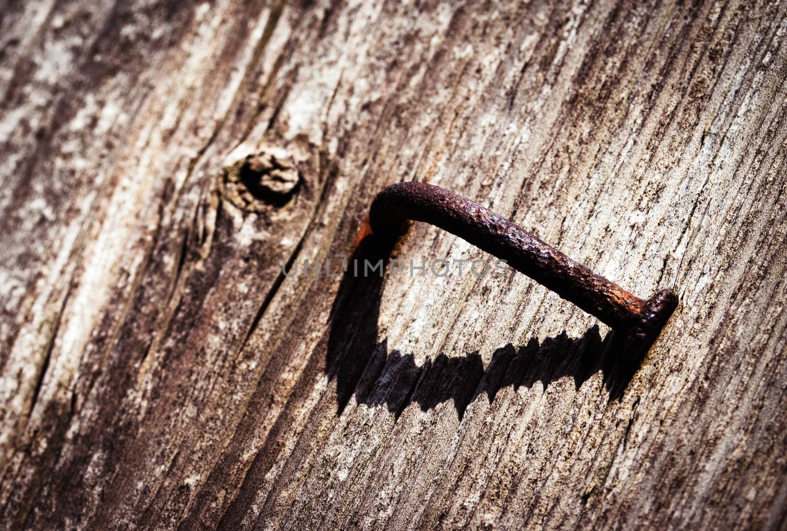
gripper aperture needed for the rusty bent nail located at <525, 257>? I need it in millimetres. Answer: About 4 millimetres
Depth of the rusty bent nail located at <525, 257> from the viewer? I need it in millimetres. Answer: About 72 millimetres
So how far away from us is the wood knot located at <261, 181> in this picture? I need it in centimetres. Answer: About 9.4 centimetres
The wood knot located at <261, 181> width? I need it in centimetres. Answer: About 1.1 centimetres
